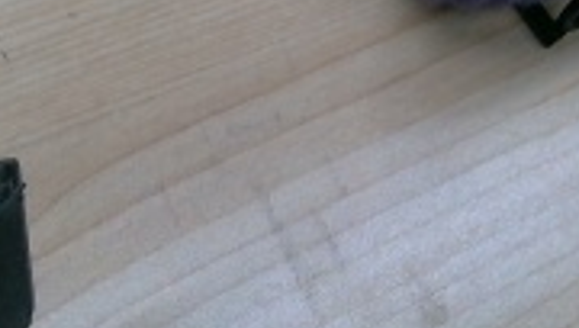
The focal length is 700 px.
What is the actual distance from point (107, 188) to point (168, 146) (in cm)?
1.6

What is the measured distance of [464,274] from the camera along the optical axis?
145 mm

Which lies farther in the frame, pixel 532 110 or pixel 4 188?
pixel 532 110

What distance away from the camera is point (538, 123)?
15.9 centimetres

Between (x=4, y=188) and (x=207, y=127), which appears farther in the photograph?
(x=207, y=127)

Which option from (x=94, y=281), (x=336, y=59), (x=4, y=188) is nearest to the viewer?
(x=4, y=188)

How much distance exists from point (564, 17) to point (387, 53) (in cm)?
4.1

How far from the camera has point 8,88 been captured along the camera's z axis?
16.4 centimetres

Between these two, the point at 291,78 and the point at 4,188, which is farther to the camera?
the point at 291,78

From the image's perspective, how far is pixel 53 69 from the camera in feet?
0.544

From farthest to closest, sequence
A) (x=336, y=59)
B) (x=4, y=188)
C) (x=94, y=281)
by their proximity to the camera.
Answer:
(x=336, y=59), (x=94, y=281), (x=4, y=188)

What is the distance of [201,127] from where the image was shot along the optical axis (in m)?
0.159

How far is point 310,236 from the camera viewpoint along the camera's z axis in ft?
0.487

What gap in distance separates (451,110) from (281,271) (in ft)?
0.177

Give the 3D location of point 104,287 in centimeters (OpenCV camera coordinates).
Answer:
(-3.9, 2.6, 14.4)

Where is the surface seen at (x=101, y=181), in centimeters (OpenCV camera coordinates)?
(-4.2, 0.4, 15.4)

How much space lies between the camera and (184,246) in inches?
5.82

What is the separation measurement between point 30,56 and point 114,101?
0.025 meters

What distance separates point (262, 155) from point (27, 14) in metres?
0.072

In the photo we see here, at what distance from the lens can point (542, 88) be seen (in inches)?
6.41

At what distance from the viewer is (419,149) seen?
15.7 centimetres

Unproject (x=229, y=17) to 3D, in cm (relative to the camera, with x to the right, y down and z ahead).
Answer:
(-1.5, -3.6, 17.1)
